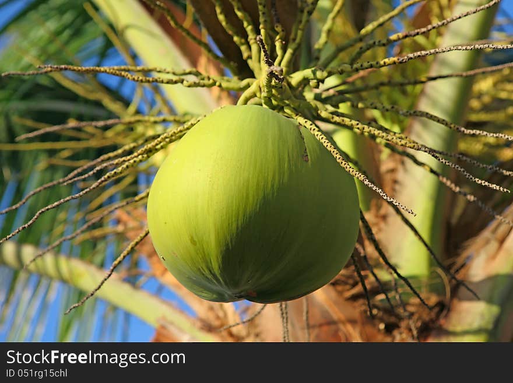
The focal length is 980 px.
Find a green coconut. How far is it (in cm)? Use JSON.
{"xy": [252, 208], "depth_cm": 90.6}
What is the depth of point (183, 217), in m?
0.925
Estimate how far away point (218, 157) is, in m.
0.919
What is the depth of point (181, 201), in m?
0.927
